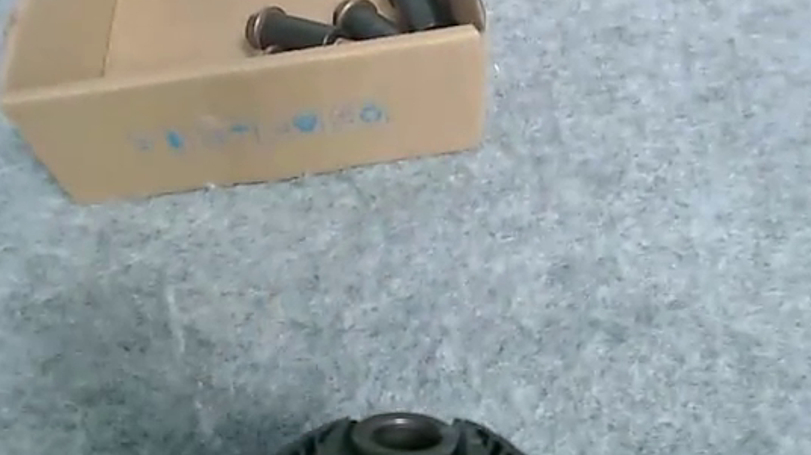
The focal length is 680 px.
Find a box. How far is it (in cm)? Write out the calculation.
Position in the image: (256, 120)
Edge pixels: (3, 74), (487, 74)
Span in the image = 487 - 3 = 484 px
Physical span ~ 15.0 cm
Distance from the camera = focal length * physical span / span in the image = 680 * 15.0 / 484 = 21.1 cm
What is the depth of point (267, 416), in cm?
19.5
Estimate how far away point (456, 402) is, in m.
0.19
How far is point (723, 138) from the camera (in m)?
0.24
